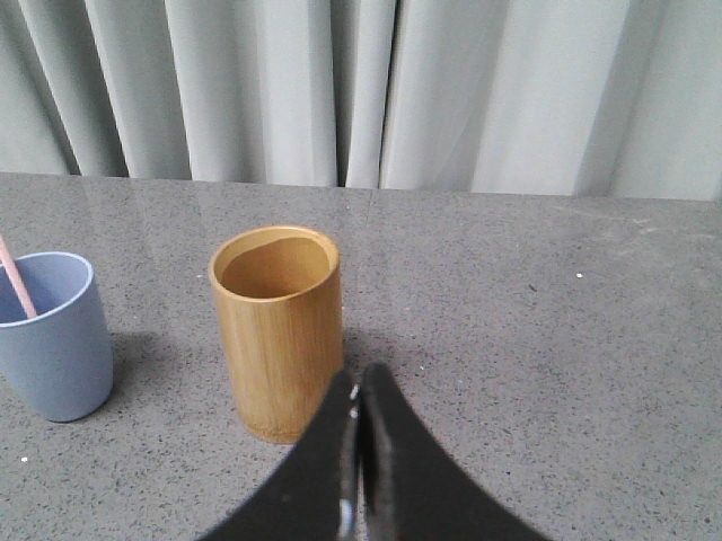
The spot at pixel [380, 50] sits 0.601 metres from the camera.
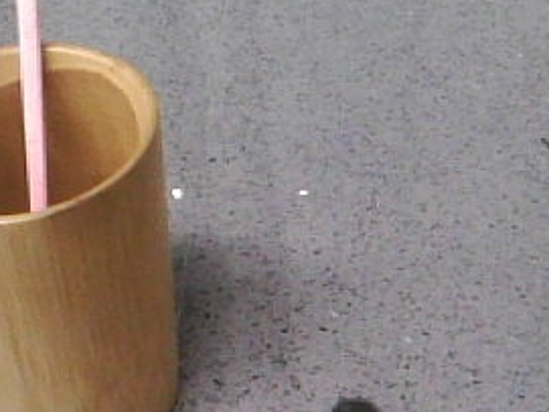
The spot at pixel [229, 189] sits 0.459 metres from the camera.
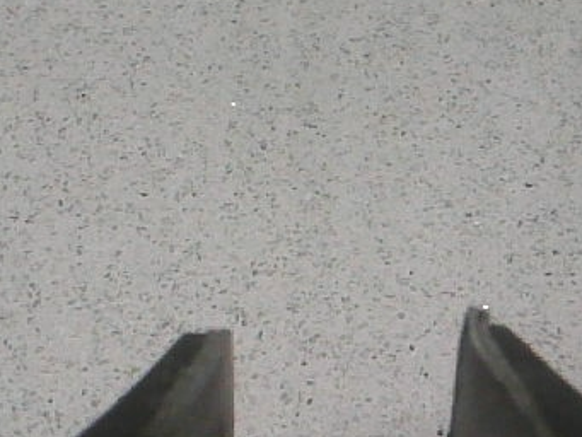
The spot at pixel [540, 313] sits 0.324 metres from the camera.
